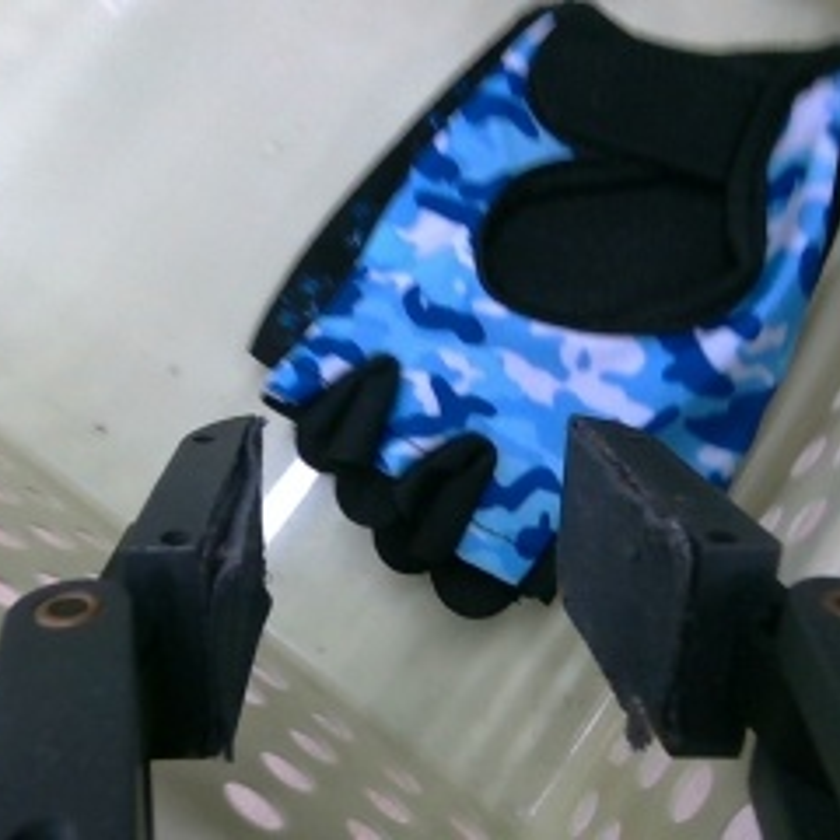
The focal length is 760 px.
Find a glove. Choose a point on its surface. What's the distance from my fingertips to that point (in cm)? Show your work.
Where the fingertips would meet: pixel (418, 470), depth ~ 11.4 cm
Glove: pixel (561, 267), depth ~ 15.2 cm
Forward = object depth - fingertip depth = 15.2 - 11.4 = 3.8 cm
Right of the fingertips ~ 3.2 cm
Down from the fingertips ~ -3.8 cm
Distance = sqrt(forward**2 + right**2 + down**2) = sqrt(3.8**2 + 3.2**2 + (-3.8)**2) = 6.3 cm
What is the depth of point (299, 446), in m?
0.15
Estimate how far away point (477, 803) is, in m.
0.15
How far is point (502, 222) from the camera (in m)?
0.16
